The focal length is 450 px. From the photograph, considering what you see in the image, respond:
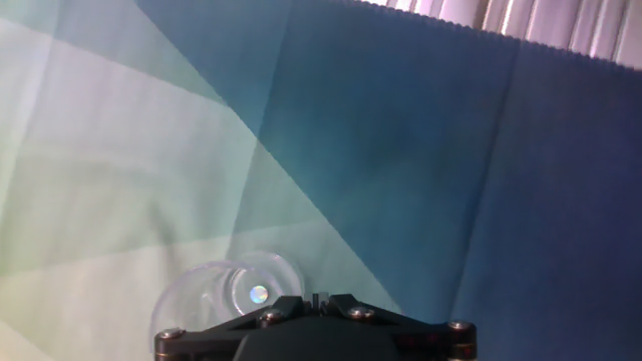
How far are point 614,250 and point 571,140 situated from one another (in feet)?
0.323

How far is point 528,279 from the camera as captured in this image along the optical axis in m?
0.387

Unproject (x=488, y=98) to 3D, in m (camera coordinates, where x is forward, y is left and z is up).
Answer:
(0.398, -0.143, 0.068)

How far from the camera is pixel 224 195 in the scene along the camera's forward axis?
40.8 centimetres

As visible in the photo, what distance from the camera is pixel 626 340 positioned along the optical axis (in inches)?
14.92

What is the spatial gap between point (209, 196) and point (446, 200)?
211 millimetres

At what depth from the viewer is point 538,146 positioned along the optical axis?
1.287 feet

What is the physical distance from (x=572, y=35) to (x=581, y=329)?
25.1cm

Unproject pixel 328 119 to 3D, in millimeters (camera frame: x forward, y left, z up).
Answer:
(406, -4, 51)

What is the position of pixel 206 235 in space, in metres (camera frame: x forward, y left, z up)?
(0.407, 0.106, -0.053)

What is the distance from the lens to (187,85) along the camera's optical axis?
16.38 inches

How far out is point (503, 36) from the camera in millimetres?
400

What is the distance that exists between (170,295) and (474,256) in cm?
27.0

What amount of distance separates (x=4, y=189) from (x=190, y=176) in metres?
0.175

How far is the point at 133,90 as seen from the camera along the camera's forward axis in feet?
1.375

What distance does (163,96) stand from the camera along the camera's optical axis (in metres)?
0.417

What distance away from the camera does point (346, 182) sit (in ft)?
1.319

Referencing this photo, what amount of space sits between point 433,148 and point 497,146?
0.177 ft
